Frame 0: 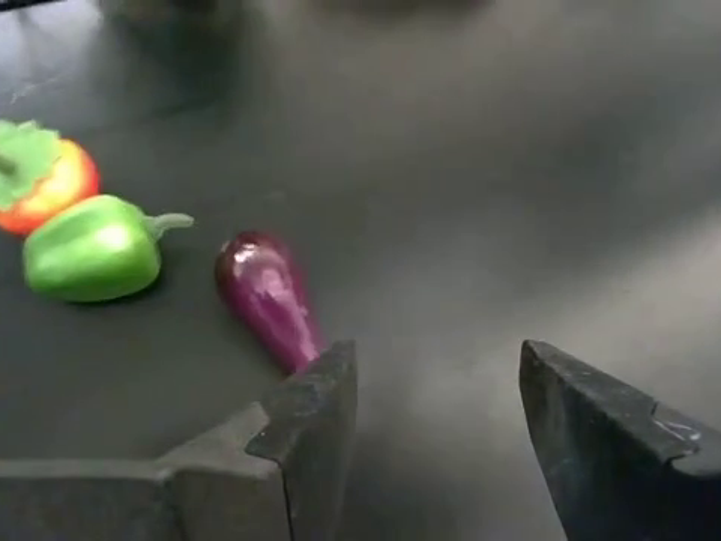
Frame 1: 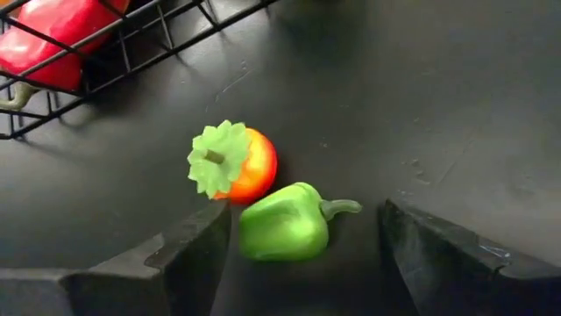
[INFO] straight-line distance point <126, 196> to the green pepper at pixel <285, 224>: 9.5 cm.
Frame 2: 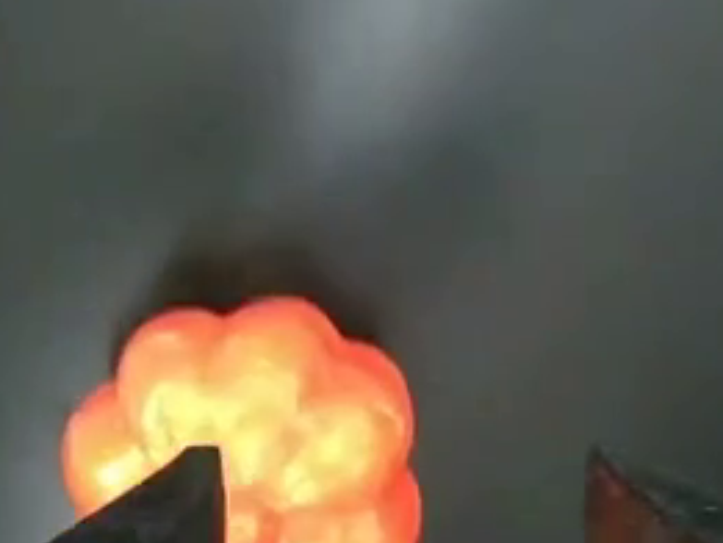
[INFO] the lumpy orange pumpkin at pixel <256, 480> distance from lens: 17.4 cm.
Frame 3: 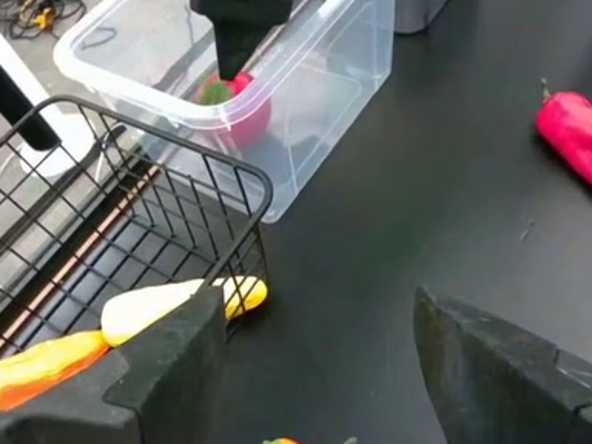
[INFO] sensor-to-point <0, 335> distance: 40.0 cm.
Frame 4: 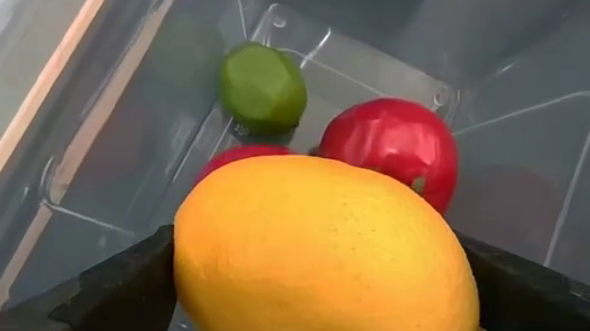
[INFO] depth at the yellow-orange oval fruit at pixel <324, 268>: 7.5 cm.
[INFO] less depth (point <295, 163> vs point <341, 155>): Point <295, 163>.
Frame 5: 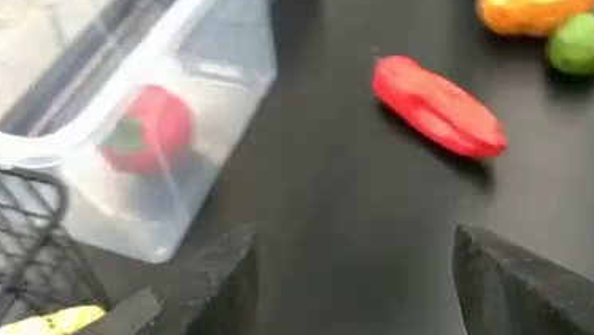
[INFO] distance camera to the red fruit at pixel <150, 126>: 30.3 cm.
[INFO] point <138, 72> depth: 26.3 cm.
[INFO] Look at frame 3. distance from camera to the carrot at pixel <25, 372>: 34.6 cm.
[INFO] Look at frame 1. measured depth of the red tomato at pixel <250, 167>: 10.6 cm.
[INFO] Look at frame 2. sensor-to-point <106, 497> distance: 17.8 cm.
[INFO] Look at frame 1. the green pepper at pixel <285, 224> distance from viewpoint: 9.8 cm.
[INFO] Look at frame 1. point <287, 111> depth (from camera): 13.6 cm.
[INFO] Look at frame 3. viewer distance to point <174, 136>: 31.6 cm.
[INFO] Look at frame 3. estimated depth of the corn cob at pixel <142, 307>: 35.2 cm.
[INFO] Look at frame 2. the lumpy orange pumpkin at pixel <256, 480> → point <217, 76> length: 9.5 cm.
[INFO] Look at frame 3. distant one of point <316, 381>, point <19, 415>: Point <316, 381>.
